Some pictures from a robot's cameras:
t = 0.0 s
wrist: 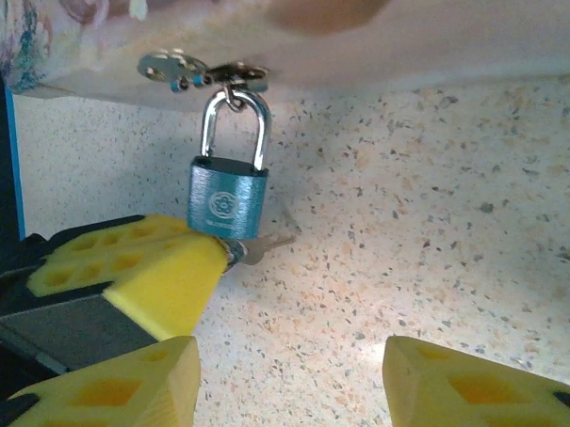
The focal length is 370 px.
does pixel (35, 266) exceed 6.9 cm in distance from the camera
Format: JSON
{"value": true}

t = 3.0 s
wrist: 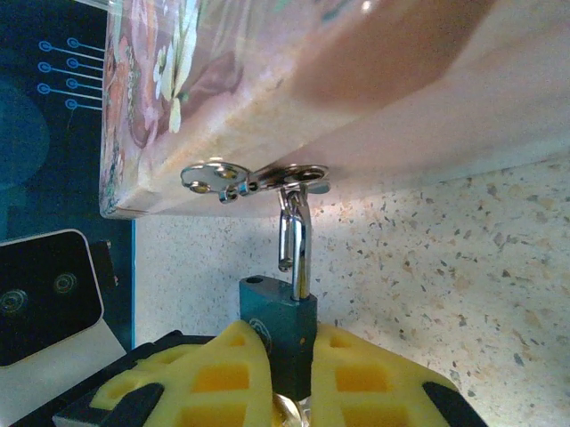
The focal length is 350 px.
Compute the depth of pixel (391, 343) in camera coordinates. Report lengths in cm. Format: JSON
{"value_cm": 12.8}

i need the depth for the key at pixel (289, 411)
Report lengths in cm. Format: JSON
{"value_cm": 8.4}

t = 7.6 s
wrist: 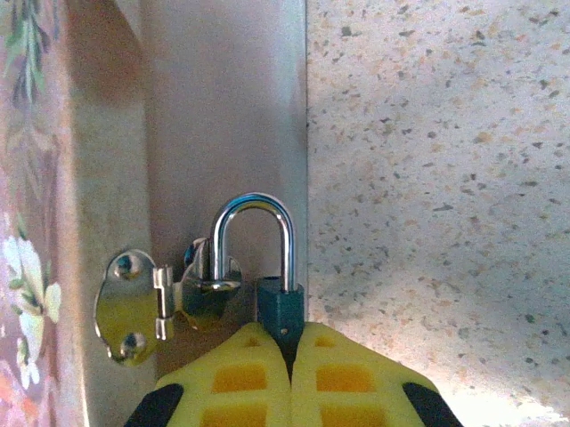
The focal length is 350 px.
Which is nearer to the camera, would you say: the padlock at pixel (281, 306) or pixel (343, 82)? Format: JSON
{"value": "padlock at pixel (281, 306)"}

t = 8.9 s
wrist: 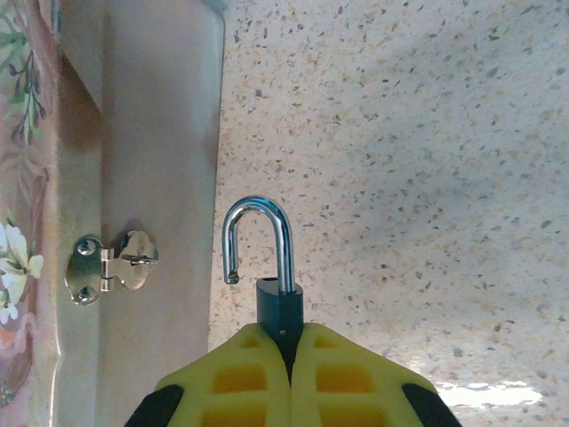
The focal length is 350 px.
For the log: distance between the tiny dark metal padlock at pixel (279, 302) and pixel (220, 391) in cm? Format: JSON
{"value_cm": 2.4}

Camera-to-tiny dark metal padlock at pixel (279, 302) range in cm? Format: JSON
{"value_cm": 8.4}

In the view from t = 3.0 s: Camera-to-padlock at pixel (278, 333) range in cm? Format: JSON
{"value_cm": 8.4}

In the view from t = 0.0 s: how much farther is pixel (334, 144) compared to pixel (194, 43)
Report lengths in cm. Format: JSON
{"value_cm": 7.2}

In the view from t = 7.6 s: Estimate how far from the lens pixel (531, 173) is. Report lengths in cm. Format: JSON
{"value_cm": 9.3}

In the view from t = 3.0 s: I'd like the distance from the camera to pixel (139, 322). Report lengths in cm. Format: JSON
{"value_cm": 50.0}

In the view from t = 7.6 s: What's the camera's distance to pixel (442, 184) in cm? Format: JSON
{"value_cm": 10.6}

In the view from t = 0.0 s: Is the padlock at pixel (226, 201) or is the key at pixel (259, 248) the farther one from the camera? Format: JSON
{"value": "key"}

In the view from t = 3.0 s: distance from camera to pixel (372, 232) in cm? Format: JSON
{"value_cm": 13.9}

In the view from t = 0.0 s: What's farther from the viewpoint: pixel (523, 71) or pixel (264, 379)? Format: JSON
{"value": "pixel (264, 379)"}

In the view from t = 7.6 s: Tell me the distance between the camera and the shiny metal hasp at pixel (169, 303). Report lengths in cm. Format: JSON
{"value_cm": 7.2}

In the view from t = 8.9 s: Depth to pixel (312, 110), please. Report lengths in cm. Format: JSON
{"value_cm": 15.8}

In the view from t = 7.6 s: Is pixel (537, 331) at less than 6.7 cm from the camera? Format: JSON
{"value": false}

